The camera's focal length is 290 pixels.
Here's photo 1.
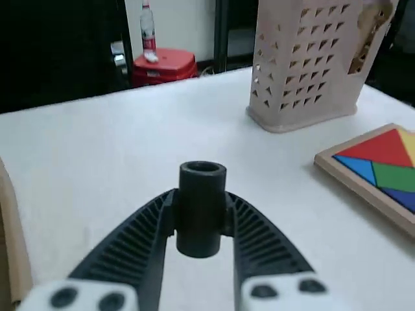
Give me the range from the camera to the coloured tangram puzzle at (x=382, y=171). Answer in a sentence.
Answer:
The estimated depth of the coloured tangram puzzle at (x=382, y=171) from the camera is 27.1 cm.
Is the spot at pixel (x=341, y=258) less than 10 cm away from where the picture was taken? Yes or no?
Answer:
no
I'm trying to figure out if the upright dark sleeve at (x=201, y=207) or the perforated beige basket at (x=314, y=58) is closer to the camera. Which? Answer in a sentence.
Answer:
For the upright dark sleeve at (x=201, y=207) versus the perforated beige basket at (x=314, y=58), closer to the camera is the upright dark sleeve.
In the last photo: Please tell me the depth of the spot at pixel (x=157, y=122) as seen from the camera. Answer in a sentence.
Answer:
From where the picture was taken, the spot at pixel (x=157, y=122) is about 36.5 cm away.
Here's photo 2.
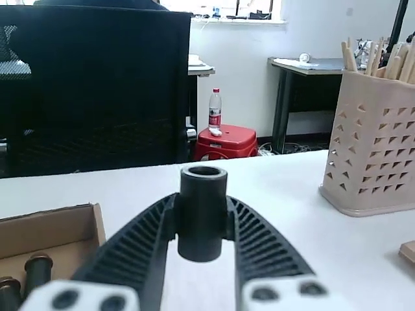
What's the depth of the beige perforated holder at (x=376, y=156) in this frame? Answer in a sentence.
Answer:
From where the picture was taken, the beige perforated holder at (x=376, y=156) is about 30.0 cm away.
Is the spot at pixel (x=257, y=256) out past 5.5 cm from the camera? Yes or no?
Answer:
yes
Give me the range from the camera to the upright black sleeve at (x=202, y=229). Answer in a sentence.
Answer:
Looking through the camera, the upright black sleeve at (x=202, y=229) is about 12.0 cm away.
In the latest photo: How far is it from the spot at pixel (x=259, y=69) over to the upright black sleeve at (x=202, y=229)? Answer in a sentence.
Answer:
Going straight from the spot at pixel (x=259, y=69) to the upright black sleeve at (x=202, y=229) covers 174.6 cm.
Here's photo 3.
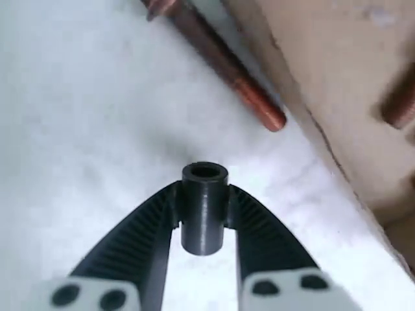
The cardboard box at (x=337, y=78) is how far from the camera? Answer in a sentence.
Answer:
The cardboard box at (x=337, y=78) appears at a camera distance of 12.3 cm.
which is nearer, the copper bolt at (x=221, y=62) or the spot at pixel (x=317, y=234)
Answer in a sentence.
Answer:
Between the spot at pixel (x=317, y=234) and the copper bolt at (x=221, y=62), the nearer to the camera turns out to be the copper bolt at (x=221, y=62).
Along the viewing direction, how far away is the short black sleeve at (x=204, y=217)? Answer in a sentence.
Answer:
Measured from the camera, the short black sleeve at (x=204, y=217) is 11.7 cm away.
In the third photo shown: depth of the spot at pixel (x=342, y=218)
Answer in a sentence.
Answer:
Measured from the camera, the spot at pixel (x=342, y=218) is 14.7 cm away.
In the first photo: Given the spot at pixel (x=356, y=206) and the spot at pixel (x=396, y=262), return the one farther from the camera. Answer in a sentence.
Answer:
Of the pair the spot at pixel (x=356, y=206) and the spot at pixel (x=396, y=262), the one farther out is the spot at pixel (x=356, y=206).
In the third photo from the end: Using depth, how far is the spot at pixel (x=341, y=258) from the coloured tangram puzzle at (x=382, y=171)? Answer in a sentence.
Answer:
Measured in 3D, the distance from the spot at pixel (x=341, y=258) to the coloured tangram puzzle at (x=382, y=171) is 10.1 cm.
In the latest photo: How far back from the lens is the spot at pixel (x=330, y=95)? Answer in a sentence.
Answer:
From the look of it, the spot at pixel (x=330, y=95) is 12.5 cm from the camera.
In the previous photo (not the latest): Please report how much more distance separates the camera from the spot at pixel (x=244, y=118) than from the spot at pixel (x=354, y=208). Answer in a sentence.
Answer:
The camera's distance to the spot at pixel (x=244, y=118) is greater than its distance to the spot at pixel (x=354, y=208) by 152.6 cm.
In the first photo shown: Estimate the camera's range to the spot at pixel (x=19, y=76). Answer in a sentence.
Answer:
The camera is separated from the spot at pixel (x=19, y=76) by 62.5 cm.
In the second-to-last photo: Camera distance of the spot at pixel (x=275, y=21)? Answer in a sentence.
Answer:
The z-distance from the camera to the spot at pixel (x=275, y=21) is 165.7 cm.
